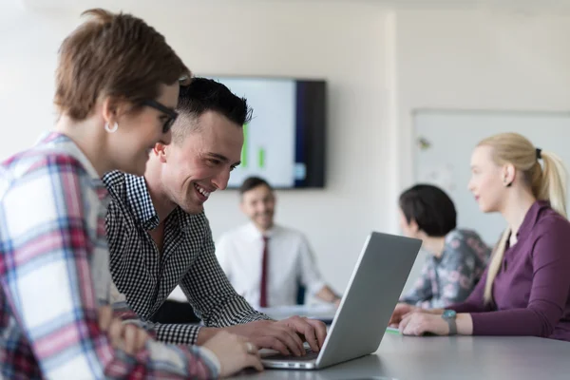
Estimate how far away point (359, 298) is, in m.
1.44
